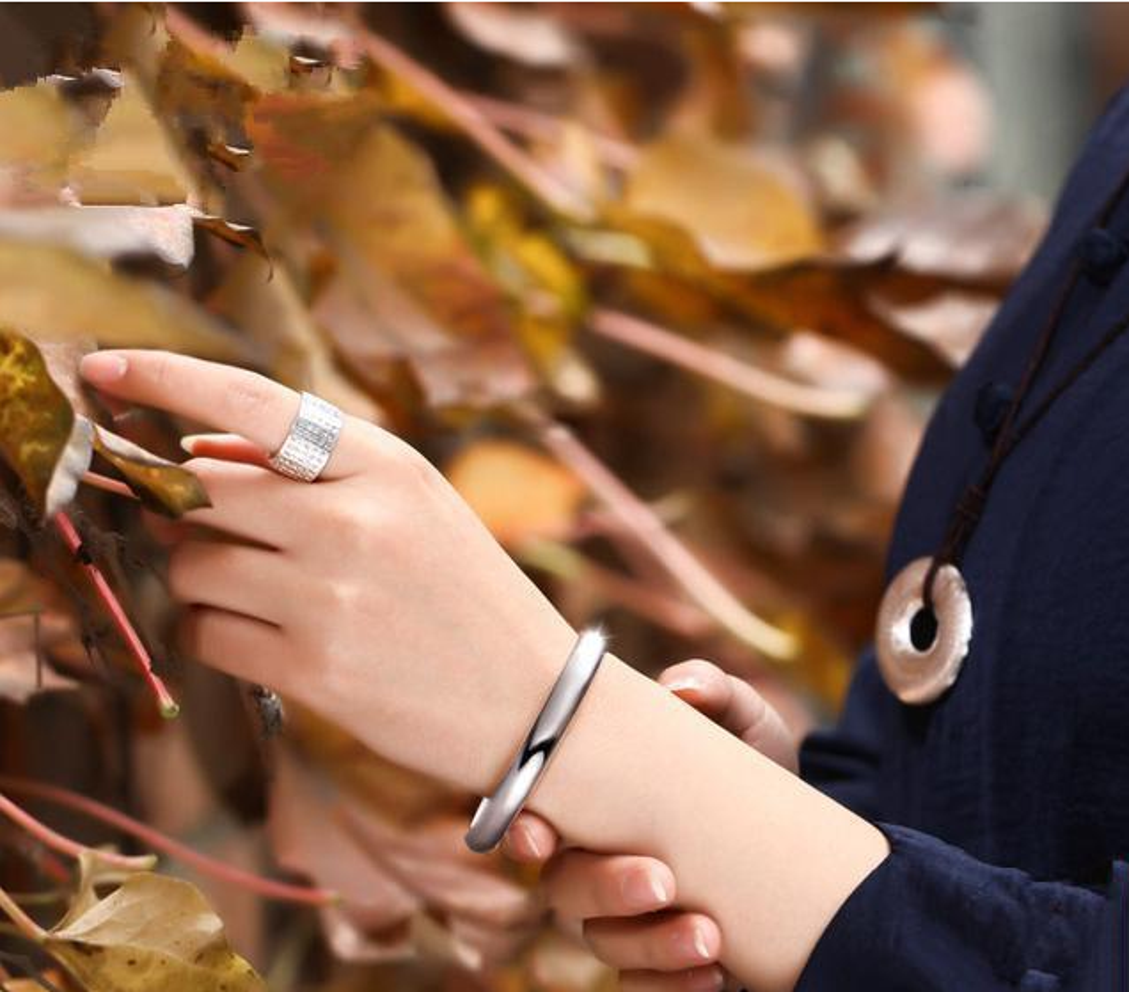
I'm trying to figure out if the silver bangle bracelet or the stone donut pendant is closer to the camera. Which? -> The silver bangle bracelet.
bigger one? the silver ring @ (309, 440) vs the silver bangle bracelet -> The silver bangle bracelet.
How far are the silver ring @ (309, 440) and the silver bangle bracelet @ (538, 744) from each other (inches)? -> 3.9 inches.
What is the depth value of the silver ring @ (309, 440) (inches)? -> 23.7 inches.
